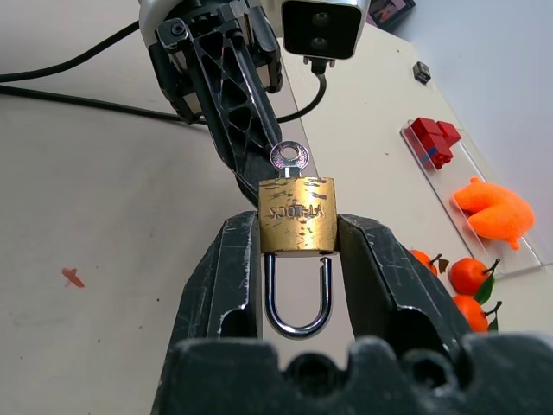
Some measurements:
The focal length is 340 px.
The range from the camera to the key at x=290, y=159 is 11.7 cm.
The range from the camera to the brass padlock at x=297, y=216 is 10.5 cm.
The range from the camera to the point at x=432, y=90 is 65.8 cm.
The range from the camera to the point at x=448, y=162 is 46.9 cm.
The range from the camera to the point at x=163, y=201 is 25.3 cm.
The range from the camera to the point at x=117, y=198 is 23.6 cm.
